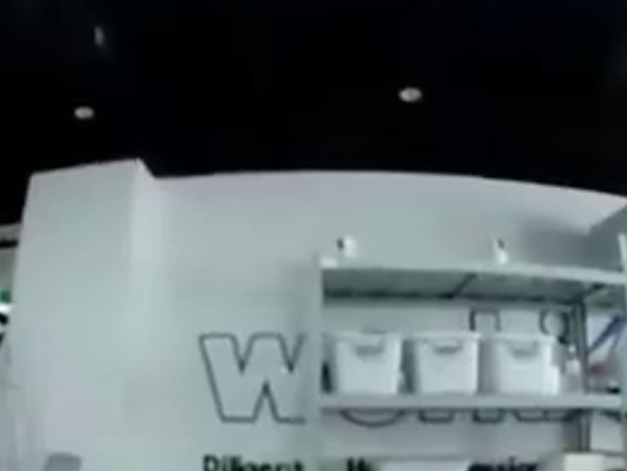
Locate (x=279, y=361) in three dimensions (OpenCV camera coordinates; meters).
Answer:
(-0.173, 0.654, 2.582)

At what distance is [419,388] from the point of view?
1.946m

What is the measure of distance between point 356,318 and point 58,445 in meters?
1.668

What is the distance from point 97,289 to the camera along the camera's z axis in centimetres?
250.2

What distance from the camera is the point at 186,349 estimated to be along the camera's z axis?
2.614 m

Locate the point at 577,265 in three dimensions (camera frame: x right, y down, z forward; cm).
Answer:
(155.9, 8.5, 274.0)

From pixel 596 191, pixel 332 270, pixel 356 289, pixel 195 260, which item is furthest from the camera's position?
pixel 596 191

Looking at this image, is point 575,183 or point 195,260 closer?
point 195,260

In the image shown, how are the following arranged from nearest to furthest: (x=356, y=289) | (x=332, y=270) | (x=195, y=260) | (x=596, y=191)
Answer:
1. (x=332, y=270)
2. (x=356, y=289)
3. (x=195, y=260)
4. (x=596, y=191)

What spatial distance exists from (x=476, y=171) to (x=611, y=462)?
5.912 ft

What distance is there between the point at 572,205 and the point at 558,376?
130.3 centimetres

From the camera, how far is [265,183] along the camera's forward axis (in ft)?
9.749

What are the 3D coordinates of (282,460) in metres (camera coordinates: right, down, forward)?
(-0.149, 1.126, 2.383)

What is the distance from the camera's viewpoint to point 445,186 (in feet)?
9.619

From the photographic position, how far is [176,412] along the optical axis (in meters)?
2.485

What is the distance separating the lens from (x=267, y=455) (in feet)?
7.856

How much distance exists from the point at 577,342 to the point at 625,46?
1610 millimetres

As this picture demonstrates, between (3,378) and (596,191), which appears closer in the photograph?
(3,378)

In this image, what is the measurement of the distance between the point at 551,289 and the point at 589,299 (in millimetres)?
361

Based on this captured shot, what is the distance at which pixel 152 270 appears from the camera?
2.754 m

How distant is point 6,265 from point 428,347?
3.060 meters

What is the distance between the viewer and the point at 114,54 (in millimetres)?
2191
